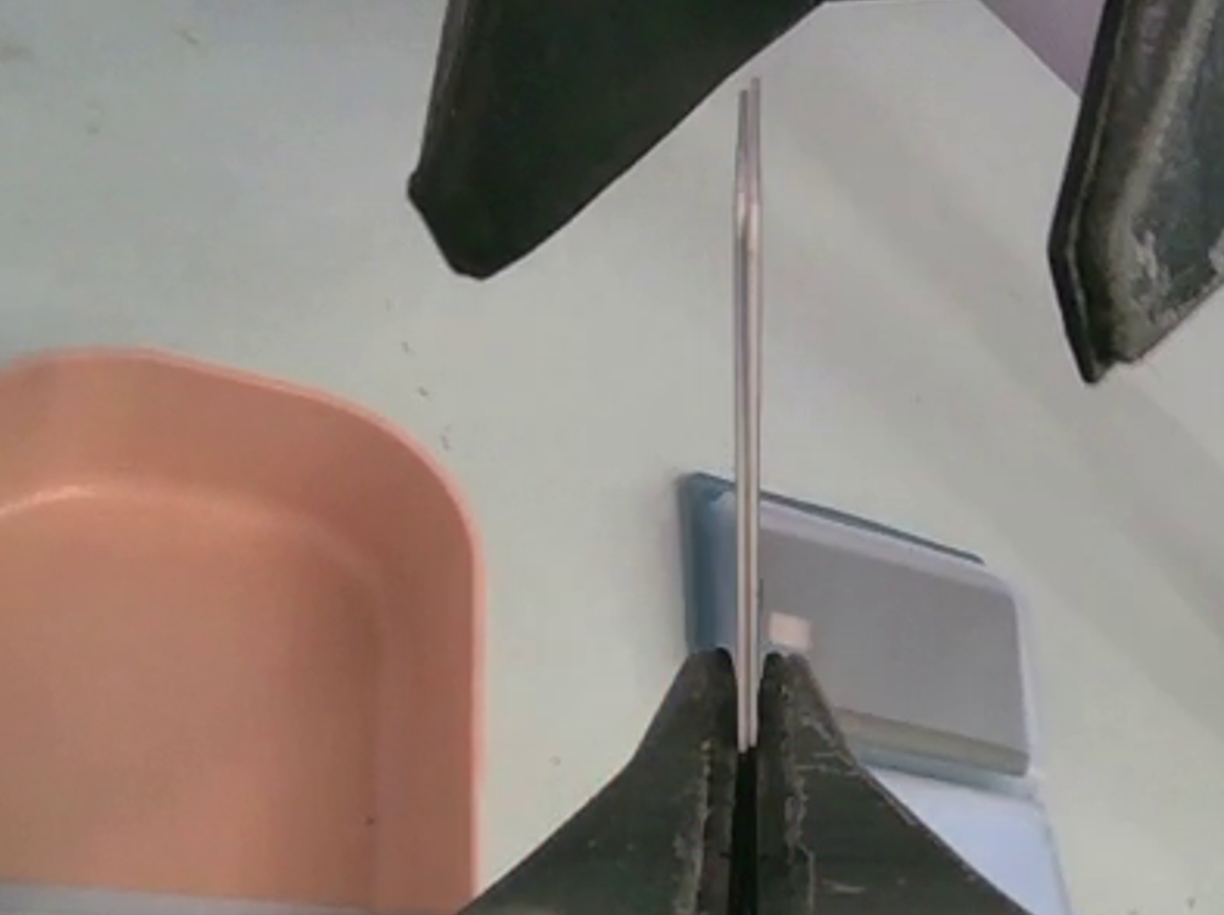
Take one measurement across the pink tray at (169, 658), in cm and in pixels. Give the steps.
Actual size ≈ 10.1 cm
Opposite edges: (94, 354), (137, 887)
Apparent size = √((137 − 94)² + (887 − 354)²) = 535 px
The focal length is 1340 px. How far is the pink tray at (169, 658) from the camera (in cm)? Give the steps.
Distance from the camera = focal length × actual size / apparent size = 1340 × 10.1 / 535 = 25.3 cm
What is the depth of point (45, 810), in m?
0.239
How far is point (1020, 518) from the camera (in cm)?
45.0
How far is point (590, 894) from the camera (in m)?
0.081
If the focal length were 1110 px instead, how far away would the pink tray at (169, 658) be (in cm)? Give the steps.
Distance from the camera = focal length × actual size / apparent size = 1110 × 10.1 / 535 = 21.0 cm
